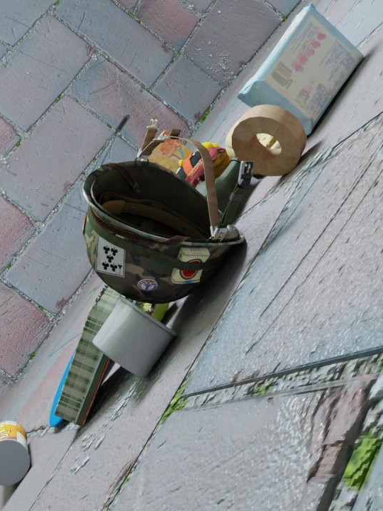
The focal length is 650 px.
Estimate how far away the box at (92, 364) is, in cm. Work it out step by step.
Endpoints: (118, 293), (68, 422)
Real size ≈ 19.7 cm
Apparent size = sqrt((118 - 68)^2 + (422 - 293)^2) = 138 px
Depth = focal length * real size / apparent size = 650 * 19.7 / 138 = 92.8 cm
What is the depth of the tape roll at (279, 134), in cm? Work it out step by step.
Endpoints: (239, 118), (296, 165)
Real size ≈ 9.6 cm
Apparent size = sqrt((296 - 239)^2 + (165 - 118)^2) = 74 px
Depth = focal length * real size / apparent size = 650 * 9.6 / 74 = 84.3 cm
